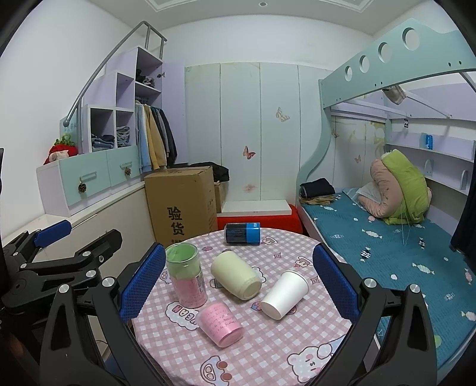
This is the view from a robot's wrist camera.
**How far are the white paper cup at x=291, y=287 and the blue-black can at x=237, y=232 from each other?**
280 mm.

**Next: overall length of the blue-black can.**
110 mm.

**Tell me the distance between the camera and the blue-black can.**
561 mm.

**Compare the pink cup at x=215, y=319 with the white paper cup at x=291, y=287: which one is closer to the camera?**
The pink cup.

